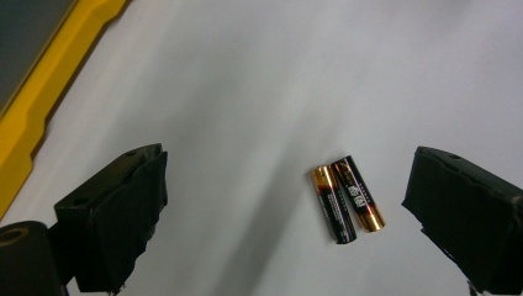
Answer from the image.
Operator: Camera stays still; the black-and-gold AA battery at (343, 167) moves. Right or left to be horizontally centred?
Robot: left
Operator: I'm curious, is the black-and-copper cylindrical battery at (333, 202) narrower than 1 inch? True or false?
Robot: true
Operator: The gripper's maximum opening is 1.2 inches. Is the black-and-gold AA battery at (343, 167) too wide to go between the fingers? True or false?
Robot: false
